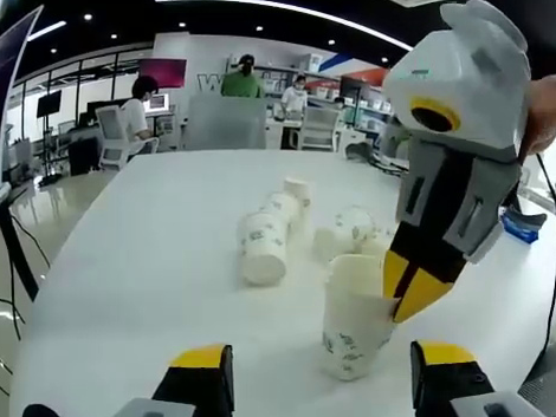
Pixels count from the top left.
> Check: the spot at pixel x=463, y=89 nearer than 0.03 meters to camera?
nope
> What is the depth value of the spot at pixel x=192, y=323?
roughly 0.244 meters
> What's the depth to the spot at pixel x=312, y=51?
roughly 4.524 meters
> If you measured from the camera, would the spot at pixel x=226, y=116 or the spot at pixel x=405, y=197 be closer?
the spot at pixel x=405, y=197
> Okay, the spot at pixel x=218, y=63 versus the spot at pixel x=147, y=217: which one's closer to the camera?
the spot at pixel x=147, y=217
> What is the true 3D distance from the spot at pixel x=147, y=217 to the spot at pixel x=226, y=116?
roughly 0.938 meters
